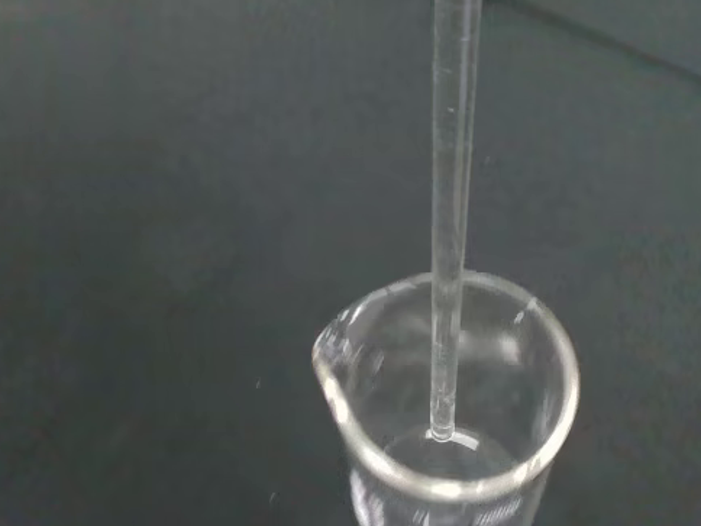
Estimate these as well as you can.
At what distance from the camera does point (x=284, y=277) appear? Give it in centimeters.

38.8 cm

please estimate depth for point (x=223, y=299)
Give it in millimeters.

383 mm

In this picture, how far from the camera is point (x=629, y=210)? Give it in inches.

15.7 in

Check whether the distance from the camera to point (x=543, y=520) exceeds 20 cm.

Yep

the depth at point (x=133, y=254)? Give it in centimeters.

40.0 cm

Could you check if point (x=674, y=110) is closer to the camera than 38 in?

Yep

